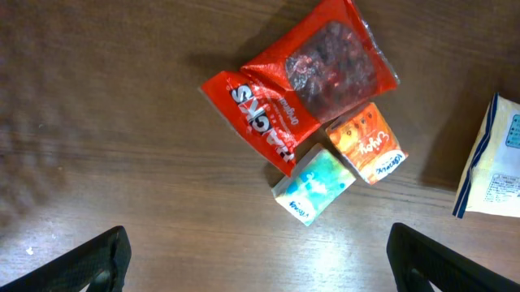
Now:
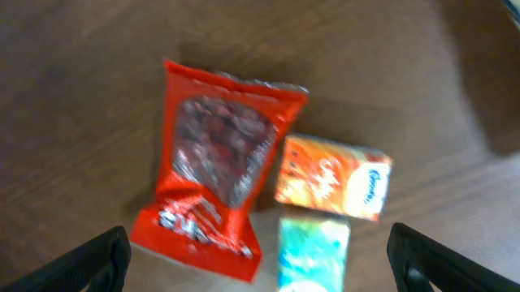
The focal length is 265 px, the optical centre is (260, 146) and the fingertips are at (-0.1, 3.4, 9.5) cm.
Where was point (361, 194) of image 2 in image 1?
[382, 164]
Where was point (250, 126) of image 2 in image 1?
[361, 77]
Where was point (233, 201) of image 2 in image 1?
[323, 117]
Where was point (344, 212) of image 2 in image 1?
[359, 169]
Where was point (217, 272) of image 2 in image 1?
[265, 157]
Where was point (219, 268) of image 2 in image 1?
[267, 155]
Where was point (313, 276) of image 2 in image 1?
[312, 197]
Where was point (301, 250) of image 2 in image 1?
[319, 176]
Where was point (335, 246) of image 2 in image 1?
[340, 186]
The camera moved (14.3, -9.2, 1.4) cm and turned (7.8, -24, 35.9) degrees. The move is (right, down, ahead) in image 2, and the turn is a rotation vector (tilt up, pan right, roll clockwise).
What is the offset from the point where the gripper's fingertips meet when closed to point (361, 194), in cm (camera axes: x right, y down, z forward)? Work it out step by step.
In image 1: (382, 164)
Lens distortion: small
With the camera's turn undone = (382, 164) rotated by (-7.8, 24, -35.9) degrees = (546, 66)
Shift in x = 546 - 361 = 185 px
Pixels from centre = 546 - 260 = 286 px
Depth = (focal length * move right - pixels from centre * move ahead) / shift = (265 * 14.3 - 286 * 1.4) / 185 = (3789.5 - 400.4) / 185 = 3389.1 / 185 = 18.3 cm
Right of the camera = (x - centre x) * depth / focal length = (361 - 260) * 18.3 / 265 = 7.0 cm
Down from the camera = (y - centre y) * depth / focal length = (194 - 146) * 18.3 / 265 = 3.3 cm
Offset = (right, down, depth) - fingertips = (7.0, 3.3, 18.3) - (-0.1, 3.4, 9.5) = (7.1, -0.1, 8.8) cm
Between the fingers? no
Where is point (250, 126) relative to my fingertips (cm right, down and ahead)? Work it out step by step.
In image 1: (361, 77)
Lens distortion: small
With the camera's turn undone = (361, 77) rotated by (-7.8, 24, -35.9) degrees = (435, 8)
Shift in x = 435 - 250 = 185 px
Pixels from centre = 435 - 260 = 175 px
Depth = (focal length * move right - pixels from centre * move ahead) / shift = (265 * 14.3 - 175 * 1.4) / 185 = (3789.5 - 245) / 185 = 3544.5 / 185 = 19.2 cm
Right of the camera = (x - centre x) * depth / focal length = (250 - 260) * 19.2 / 265 = -0.7 cm
Down from the camera = (y - centre y) * depth / focal length = (126 - 146) * 19.2 / 265 = -1.4 cm
Offset = (right, down, depth) - fingertips = (-0.7, -1.4, 19.2) - (-0.1, 3.4, 9.5) = (-0.6, -4.8, 9.7) cm
Between the fingers? no
